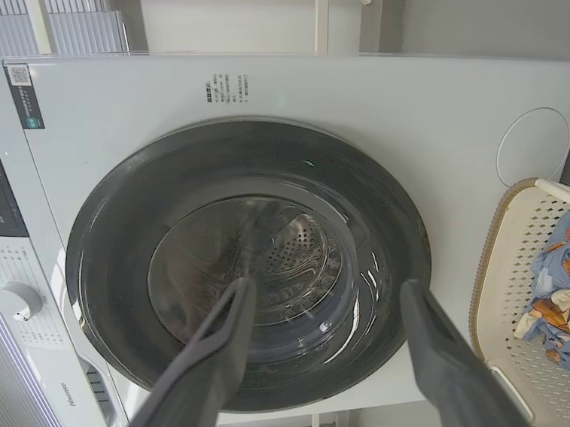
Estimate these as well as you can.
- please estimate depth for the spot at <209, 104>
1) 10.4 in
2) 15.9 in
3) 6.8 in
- 2
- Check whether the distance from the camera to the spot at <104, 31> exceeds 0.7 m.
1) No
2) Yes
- 2
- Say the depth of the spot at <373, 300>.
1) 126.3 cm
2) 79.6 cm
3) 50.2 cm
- 3
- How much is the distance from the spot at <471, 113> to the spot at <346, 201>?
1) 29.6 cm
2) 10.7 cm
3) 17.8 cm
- 3
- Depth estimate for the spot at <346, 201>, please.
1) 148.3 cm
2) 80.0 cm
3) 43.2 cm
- 3
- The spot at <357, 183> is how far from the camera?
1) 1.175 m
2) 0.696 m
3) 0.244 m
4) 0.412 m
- 4
